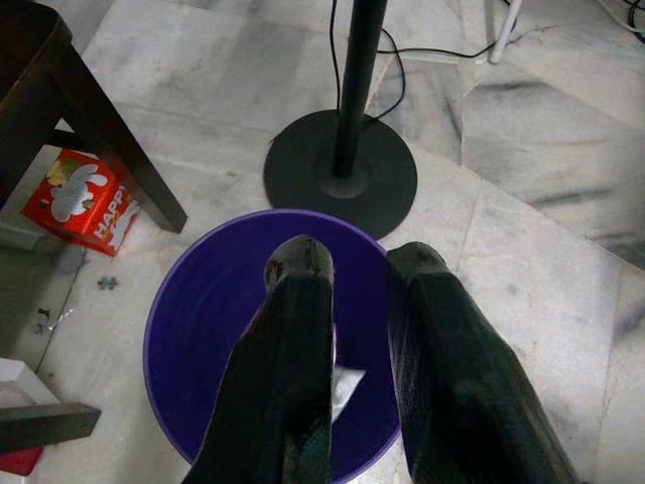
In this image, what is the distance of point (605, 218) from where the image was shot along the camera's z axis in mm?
803

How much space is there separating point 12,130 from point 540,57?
1.012 meters

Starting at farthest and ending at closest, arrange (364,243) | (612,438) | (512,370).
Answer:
(612,438)
(364,243)
(512,370)

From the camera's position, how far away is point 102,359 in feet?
2.198

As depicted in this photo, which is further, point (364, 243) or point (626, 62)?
point (626, 62)

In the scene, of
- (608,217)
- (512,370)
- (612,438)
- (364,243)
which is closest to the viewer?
(512,370)

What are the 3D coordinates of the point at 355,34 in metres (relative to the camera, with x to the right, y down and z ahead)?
(0.041, -0.248, 0.488)

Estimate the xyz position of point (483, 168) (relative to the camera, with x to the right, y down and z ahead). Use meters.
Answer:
(0.330, -0.144, 0.822)

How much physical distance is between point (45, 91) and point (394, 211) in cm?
56.2

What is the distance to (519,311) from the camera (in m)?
0.732

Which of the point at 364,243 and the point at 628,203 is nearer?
the point at 364,243

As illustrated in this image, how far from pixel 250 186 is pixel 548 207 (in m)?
0.594

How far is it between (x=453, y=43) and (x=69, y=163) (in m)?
0.827

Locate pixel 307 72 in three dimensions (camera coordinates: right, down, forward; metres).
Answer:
(-0.029, -0.365, 0.879)

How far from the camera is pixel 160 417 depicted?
35.5cm

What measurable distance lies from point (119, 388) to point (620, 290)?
90.8 centimetres

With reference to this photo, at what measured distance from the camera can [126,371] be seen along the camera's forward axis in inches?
26.20

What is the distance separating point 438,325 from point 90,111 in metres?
0.476

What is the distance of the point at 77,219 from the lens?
625mm

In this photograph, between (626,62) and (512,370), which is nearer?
(512,370)

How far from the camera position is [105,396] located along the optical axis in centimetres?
65.0

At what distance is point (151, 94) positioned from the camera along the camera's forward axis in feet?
2.755

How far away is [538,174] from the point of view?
0.825 m
